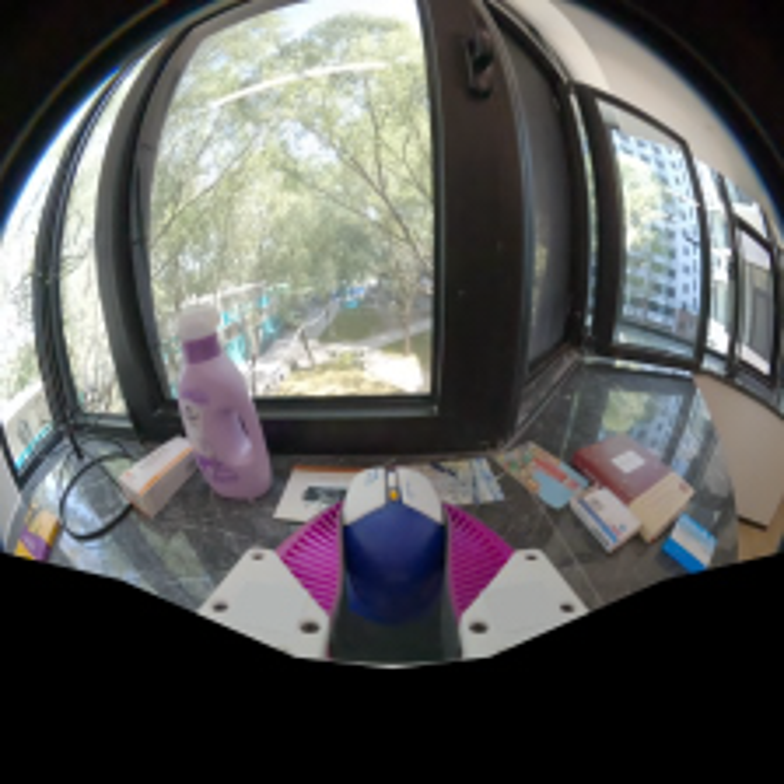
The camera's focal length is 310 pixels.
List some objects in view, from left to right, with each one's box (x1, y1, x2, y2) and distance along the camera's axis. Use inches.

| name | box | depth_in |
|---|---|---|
| beige box | [119, 438, 196, 518] | 13.2 |
| purple detergent bottle | [178, 304, 273, 500] | 13.4 |
| colorful card | [273, 466, 360, 522] | 16.3 |
| colorful card | [410, 458, 504, 504] | 17.1 |
| colorful card | [497, 441, 588, 508] | 17.3 |
| white box | [570, 486, 640, 553] | 12.1 |
| dark red box | [570, 434, 672, 504] | 14.9 |

